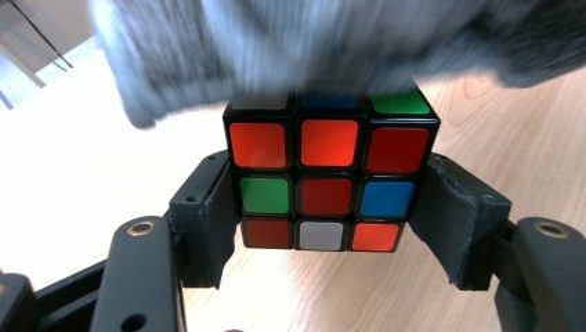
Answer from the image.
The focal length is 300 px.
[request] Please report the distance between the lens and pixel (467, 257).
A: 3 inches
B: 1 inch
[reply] A
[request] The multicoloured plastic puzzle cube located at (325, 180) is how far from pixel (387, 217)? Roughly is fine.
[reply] 1 inch
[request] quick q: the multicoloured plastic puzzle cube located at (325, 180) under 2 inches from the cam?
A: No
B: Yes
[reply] A
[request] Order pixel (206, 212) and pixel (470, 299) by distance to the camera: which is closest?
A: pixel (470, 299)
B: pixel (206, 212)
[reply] B
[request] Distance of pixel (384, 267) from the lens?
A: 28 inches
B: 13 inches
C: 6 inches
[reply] C
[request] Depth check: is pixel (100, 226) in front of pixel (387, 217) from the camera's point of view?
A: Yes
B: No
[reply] B
